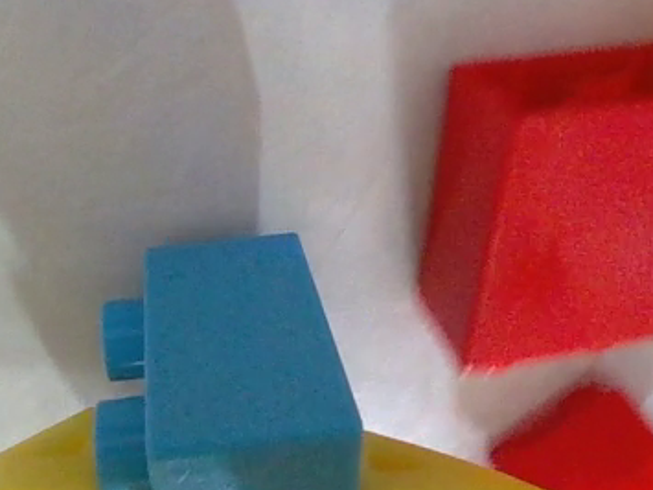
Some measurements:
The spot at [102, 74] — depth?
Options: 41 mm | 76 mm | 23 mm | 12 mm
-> 76 mm
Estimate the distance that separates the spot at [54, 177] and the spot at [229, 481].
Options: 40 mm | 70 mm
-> 40 mm
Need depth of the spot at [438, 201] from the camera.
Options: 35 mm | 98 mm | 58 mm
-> 98 mm
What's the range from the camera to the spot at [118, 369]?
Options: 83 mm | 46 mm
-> 83 mm
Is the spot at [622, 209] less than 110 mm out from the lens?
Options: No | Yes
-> Yes
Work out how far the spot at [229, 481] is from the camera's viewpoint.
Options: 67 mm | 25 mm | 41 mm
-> 67 mm
